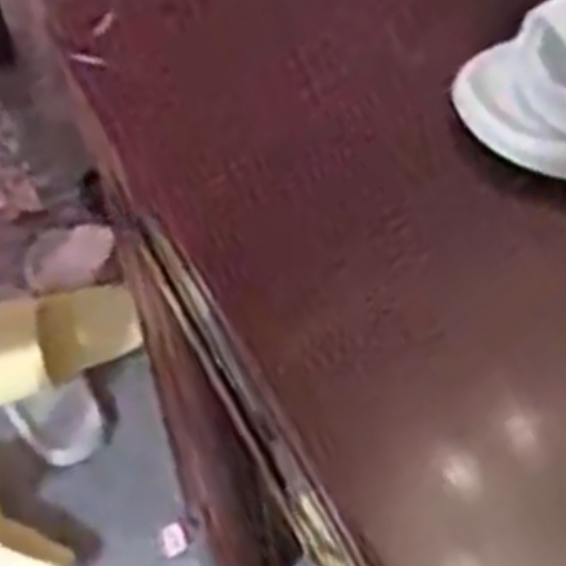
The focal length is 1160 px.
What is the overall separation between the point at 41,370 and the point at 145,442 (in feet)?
0.46

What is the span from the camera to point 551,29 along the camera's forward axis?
0.55m

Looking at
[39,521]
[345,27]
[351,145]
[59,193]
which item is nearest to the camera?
[345,27]

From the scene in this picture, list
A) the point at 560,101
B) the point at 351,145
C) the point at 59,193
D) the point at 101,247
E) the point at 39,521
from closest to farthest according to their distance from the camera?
the point at 560,101, the point at 351,145, the point at 39,521, the point at 101,247, the point at 59,193

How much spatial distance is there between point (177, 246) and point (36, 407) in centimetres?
32.0

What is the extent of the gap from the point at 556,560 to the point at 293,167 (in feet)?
3.81

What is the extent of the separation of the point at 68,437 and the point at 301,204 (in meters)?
0.45

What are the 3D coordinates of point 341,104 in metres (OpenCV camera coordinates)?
(0.052, -0.157, 1.016)

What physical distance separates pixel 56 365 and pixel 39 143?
0.38 m

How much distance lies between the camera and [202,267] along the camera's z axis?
45.93 inches

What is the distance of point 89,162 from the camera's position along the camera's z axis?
157.7 cm

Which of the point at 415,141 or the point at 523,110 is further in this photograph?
the point at 415,141

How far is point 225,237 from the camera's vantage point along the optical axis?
112.4 cm

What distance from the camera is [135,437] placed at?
135.7cm

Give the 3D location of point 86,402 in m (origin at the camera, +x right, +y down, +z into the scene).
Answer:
(-0.223, 0.136, 1.370)

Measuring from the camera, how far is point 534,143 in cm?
52.7

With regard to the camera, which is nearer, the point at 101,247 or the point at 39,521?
the point at 39,521

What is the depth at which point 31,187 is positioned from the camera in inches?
64.22

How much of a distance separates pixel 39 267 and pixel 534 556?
1.07m

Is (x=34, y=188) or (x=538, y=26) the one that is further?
(x=34, y=188)

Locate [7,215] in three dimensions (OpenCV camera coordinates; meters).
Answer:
(-0.352, -0.088, 1.541)

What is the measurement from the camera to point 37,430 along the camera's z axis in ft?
4.45

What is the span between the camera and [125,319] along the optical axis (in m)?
1.32
